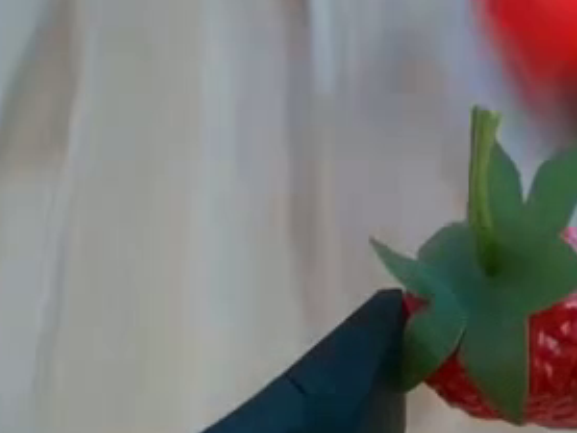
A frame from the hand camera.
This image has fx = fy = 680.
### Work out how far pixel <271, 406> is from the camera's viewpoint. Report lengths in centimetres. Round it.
7 centimetres

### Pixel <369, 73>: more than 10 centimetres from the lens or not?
yep

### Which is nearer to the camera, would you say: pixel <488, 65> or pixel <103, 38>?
pixel <488, 65>

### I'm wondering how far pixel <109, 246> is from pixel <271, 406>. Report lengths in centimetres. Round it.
18 centimetres

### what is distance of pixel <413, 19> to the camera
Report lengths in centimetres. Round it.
26 centimetres

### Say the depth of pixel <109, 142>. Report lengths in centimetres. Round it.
27 centimetres

